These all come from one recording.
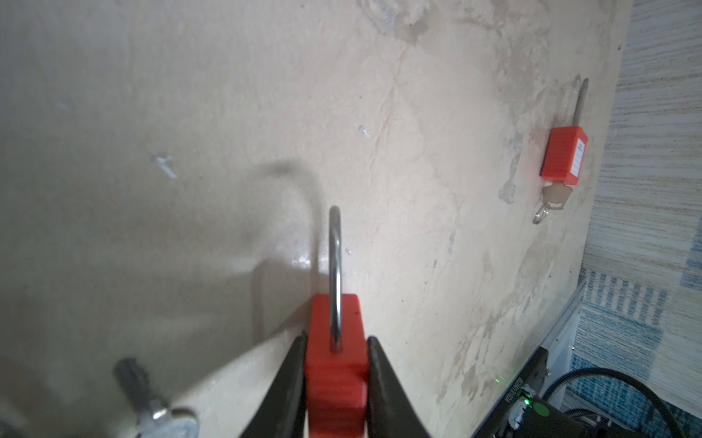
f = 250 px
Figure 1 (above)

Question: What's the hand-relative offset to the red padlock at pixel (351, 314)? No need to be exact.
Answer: Right 7mm, up 9mm, forward 10mm

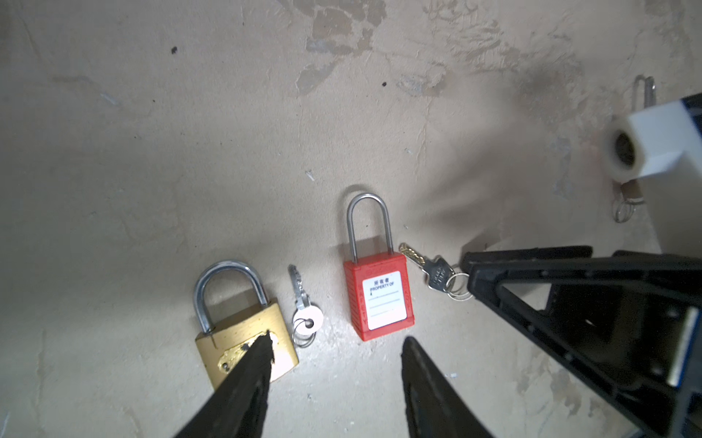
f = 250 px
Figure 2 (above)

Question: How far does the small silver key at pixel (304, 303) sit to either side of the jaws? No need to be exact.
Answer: Left 20mm

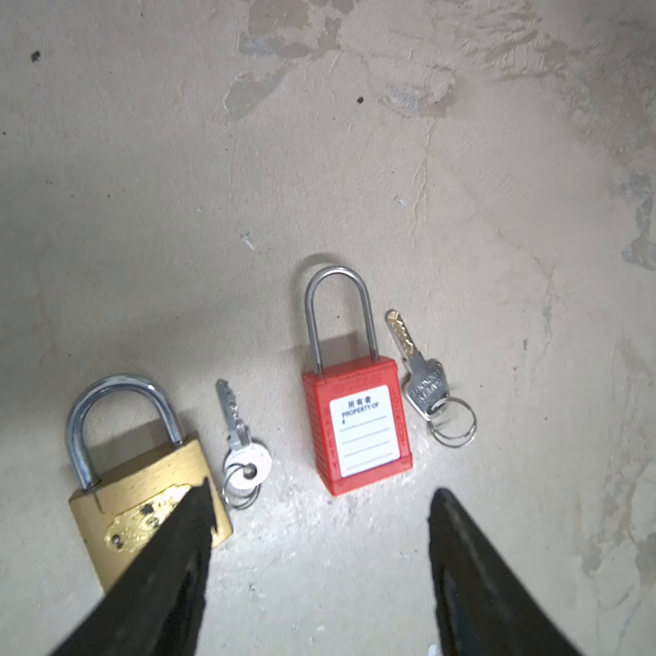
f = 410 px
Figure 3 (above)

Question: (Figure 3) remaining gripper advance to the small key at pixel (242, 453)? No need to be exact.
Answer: 64mm

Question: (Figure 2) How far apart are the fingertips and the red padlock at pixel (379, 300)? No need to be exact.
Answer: 70mm

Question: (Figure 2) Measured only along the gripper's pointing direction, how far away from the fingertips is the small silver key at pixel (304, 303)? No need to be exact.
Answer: 60mm

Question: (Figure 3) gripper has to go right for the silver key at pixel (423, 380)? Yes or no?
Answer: Yes

